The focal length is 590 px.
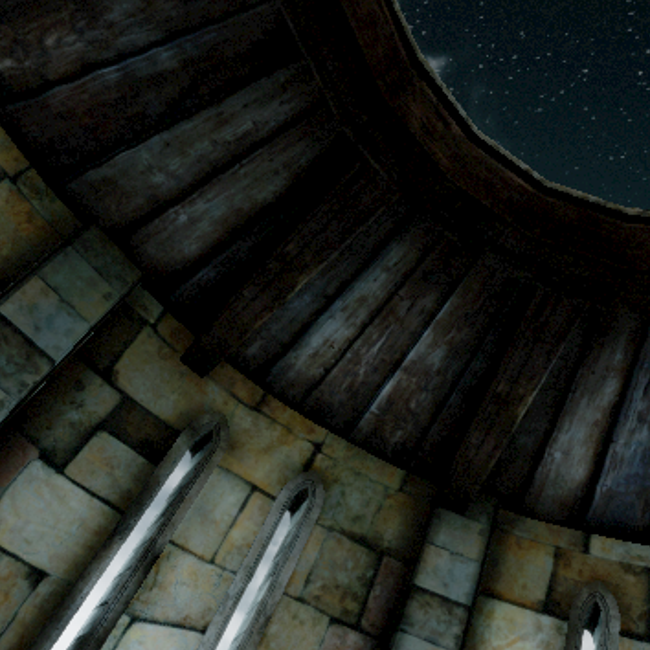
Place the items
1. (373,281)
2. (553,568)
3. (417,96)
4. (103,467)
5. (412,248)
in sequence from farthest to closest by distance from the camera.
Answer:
(553,568)
(103,467)
(373,281)
(412,248)
(417,96)

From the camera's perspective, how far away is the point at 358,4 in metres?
2.73

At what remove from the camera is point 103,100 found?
3829 mm

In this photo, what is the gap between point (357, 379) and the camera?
4556mm

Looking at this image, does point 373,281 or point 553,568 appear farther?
point 553,568

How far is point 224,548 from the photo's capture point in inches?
168

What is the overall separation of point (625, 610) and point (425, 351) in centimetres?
256

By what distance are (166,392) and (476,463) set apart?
2453mm

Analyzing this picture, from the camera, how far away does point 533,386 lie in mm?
3491

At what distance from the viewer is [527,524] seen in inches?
189

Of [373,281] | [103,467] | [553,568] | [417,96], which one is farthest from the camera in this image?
[553,568]

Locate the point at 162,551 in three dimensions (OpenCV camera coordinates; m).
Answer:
(-1.13, 1.60, 4.03)

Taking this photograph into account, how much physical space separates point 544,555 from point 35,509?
383 cm

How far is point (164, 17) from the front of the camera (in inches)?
131

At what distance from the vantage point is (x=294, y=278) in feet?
12.2

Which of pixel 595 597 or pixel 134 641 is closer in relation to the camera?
pixel 134 641

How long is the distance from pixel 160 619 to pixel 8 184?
311 cm

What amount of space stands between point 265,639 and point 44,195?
11.6ft

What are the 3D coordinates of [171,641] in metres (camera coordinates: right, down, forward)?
(-1.03, 2.13, 3.77)

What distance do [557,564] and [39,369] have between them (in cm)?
415

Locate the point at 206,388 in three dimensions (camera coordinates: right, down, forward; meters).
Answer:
(-0.96, 0.54, 4.88)

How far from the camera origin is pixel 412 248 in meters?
3.58

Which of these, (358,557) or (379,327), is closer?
(379,327)
